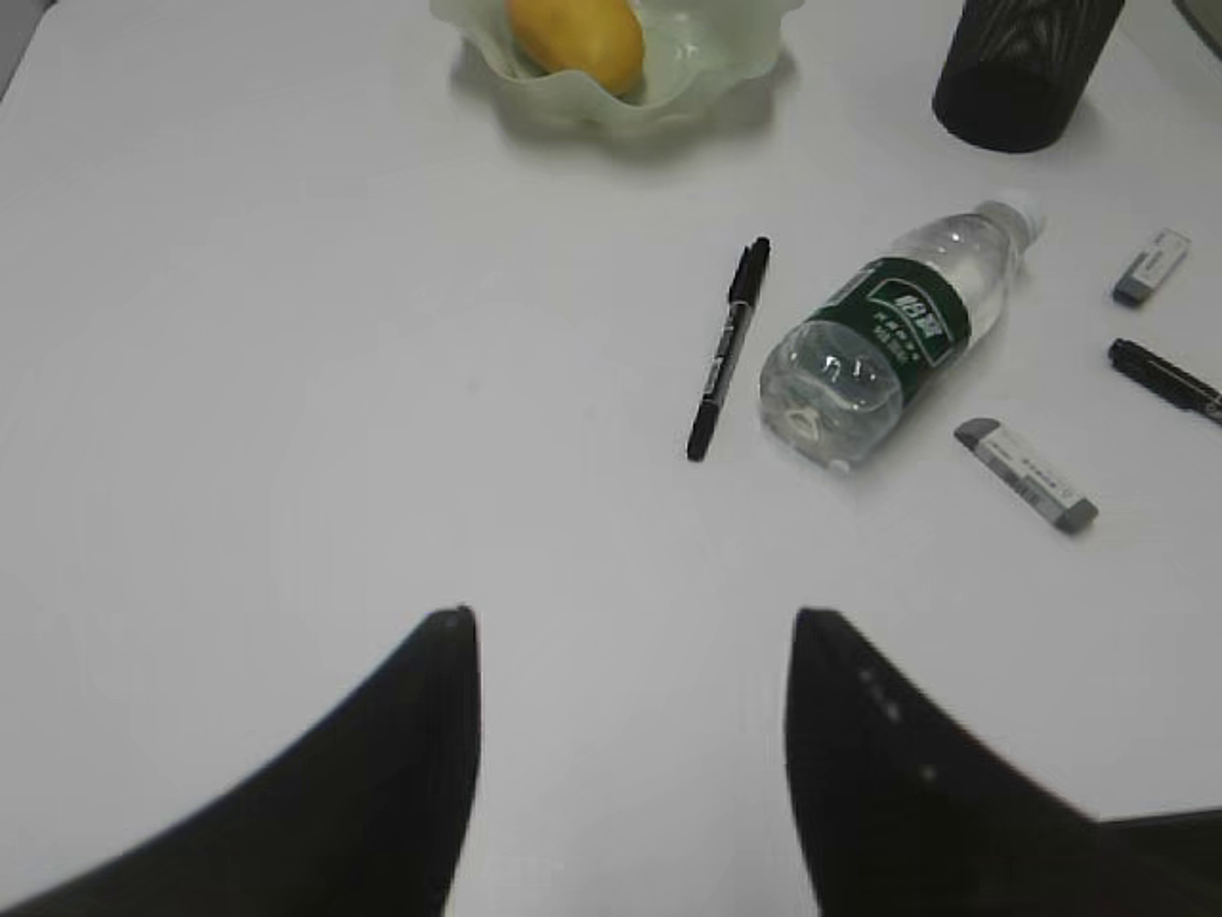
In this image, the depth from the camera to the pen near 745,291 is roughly 0.460 metres.
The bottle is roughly 0.054 metres across.
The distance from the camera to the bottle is 0.381 metres.
